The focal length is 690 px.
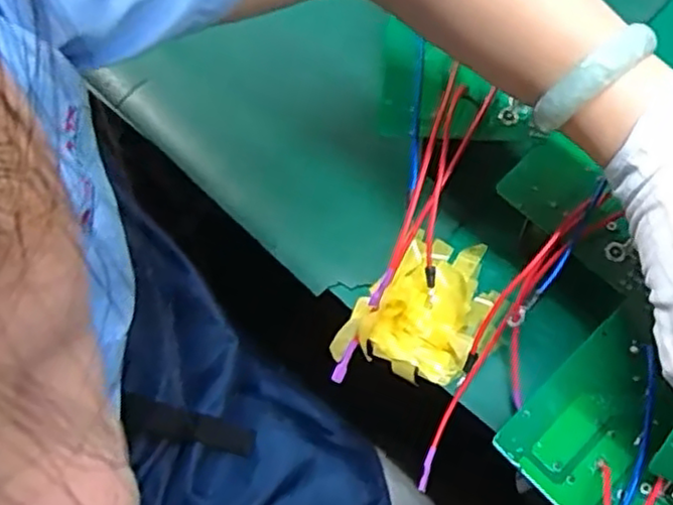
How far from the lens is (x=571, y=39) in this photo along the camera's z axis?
320 millimetres

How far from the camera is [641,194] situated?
328 mm

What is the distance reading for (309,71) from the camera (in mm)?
543

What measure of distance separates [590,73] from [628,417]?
0.197 m

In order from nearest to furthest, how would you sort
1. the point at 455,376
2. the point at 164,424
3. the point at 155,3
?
the point at 155,3
the point at 455,376
the point at 164,424

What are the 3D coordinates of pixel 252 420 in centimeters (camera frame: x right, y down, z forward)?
(-7.9, 16.0, 65.2)

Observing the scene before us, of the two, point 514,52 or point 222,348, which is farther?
point 222,348

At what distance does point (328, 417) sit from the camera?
2.262ft

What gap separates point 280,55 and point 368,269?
180 millimetres

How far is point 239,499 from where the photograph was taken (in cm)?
59.5

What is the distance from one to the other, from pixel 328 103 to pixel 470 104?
0.387 feet

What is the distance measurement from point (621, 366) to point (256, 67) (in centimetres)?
34.0

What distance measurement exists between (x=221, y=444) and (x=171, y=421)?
0.057 metres

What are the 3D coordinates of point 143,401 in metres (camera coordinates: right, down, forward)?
(-0.150, 0.118, 0.553)

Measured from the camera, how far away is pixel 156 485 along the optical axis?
22.44 inches

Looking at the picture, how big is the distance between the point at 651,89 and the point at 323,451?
439 mm

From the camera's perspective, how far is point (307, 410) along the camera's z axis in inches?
27.18

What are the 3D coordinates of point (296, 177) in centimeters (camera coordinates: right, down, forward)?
(-2.8, -5.4, 52.1)

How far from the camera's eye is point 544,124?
34.7cm

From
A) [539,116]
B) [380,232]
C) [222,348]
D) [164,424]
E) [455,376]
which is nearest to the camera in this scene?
[539,116]

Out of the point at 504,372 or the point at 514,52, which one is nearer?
the point at 514,52

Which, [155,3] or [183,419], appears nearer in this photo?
[155,3]

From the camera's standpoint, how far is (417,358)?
0.454 metres
